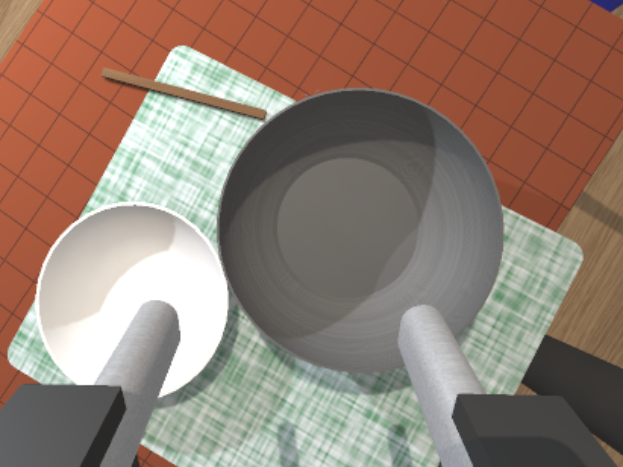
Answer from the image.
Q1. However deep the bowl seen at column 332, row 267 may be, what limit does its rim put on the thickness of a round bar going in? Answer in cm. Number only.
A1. 22

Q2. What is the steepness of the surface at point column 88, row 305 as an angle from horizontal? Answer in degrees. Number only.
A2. 27

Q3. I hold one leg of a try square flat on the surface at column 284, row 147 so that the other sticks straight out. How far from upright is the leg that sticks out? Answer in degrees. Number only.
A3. 50

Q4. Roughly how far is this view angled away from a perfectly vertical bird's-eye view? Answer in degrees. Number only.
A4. 2

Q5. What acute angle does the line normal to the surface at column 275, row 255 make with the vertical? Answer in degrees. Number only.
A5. 34

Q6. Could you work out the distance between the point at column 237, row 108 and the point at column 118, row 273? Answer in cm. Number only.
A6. 20

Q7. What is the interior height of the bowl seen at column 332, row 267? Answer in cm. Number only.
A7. 6

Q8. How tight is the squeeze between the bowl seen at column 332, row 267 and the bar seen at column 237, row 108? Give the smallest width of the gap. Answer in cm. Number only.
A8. 5

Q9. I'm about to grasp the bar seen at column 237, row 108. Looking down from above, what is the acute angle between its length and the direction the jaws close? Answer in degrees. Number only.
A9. 15

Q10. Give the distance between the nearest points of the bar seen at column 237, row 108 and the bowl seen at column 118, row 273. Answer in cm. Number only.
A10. 11

